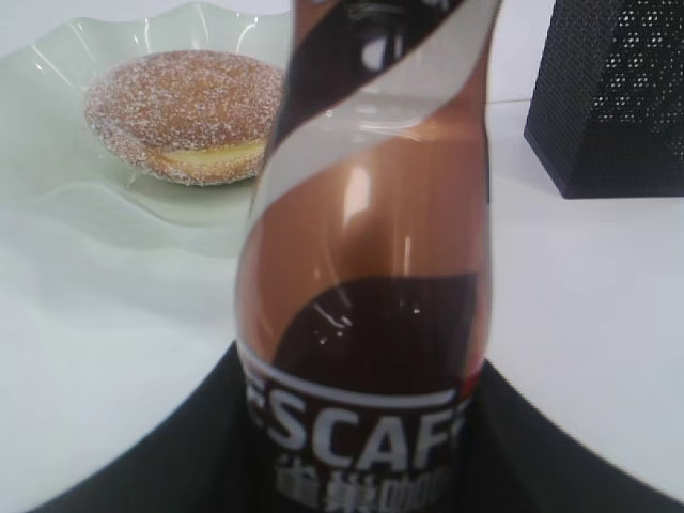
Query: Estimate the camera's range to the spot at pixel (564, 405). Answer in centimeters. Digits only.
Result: 17.5
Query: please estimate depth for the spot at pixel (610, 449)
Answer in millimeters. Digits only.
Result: 163
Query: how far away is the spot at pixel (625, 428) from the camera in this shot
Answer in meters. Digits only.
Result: 0.169
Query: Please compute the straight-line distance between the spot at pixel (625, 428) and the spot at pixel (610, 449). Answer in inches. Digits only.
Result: 0.4
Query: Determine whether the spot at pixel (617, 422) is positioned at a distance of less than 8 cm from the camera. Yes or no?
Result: no
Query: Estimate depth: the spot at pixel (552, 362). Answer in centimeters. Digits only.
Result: 18.9
